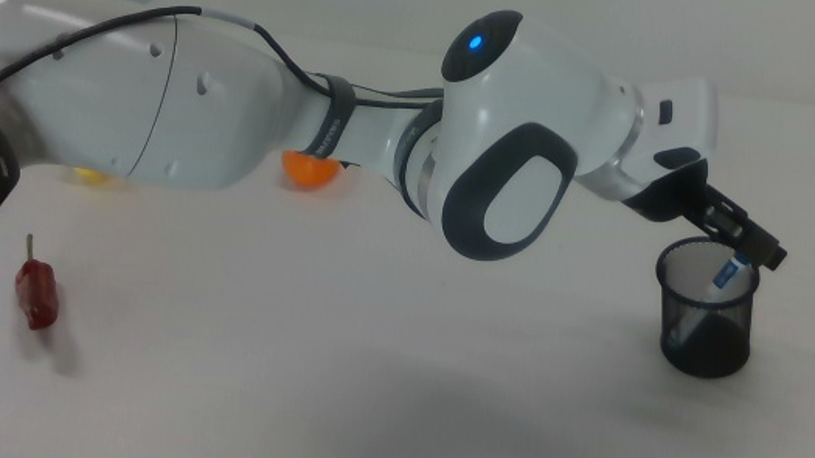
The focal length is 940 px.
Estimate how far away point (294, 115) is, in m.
0.700
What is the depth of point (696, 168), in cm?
75.2
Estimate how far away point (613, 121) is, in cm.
69.8
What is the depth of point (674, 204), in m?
0.751
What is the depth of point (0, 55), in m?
0.530
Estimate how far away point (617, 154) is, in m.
0.704
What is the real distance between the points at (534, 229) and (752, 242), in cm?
19.9
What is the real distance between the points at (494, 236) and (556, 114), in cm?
9.8
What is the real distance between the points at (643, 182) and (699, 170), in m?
0.060
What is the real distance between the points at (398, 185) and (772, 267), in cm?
33.8
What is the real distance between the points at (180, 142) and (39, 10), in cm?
11.0
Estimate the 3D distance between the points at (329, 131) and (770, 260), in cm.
39.3
